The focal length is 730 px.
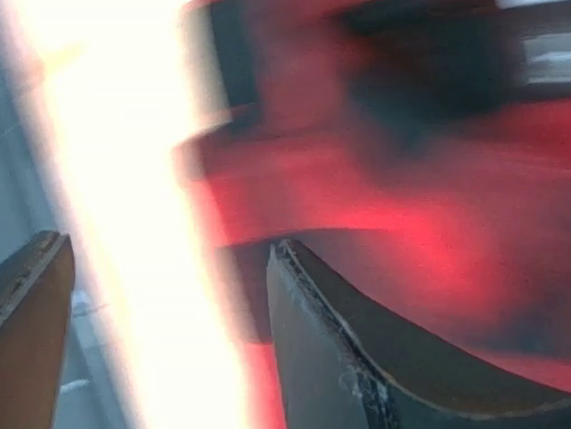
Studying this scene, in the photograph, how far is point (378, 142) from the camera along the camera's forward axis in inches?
10.07

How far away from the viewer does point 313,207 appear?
0.271 meters

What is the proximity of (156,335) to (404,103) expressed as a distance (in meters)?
0.155

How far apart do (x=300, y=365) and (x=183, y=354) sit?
21.5 centimetres

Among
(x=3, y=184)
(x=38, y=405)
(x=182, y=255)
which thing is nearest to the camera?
(x=38, y=405)

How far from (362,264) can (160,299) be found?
103 millimetres

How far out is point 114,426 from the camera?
0.346 m

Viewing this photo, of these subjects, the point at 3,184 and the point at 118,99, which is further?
the point at 3,184

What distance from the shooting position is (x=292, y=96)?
0.887 ft

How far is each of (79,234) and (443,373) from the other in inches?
11.11

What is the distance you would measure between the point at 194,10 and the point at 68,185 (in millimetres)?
108

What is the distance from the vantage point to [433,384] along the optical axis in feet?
0.259

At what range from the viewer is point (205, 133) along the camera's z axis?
0.976 ft

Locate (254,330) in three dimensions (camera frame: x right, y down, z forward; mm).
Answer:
(-14, 47, 301)

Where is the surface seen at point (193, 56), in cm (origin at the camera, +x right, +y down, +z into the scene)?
(-3.9, -6.5, 29.6)

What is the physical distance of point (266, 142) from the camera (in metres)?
0.279

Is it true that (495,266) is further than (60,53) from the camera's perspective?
No

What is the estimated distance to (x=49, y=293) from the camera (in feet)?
0.412

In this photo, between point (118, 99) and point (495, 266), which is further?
point (118, 99)

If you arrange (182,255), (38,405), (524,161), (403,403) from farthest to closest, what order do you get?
(182,255)
(524,161)
(38,405)
(403,403)

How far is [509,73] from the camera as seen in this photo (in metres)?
0.229

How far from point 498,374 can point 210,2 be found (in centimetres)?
23.1

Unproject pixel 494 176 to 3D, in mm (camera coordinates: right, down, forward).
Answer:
(64, -12, 238)
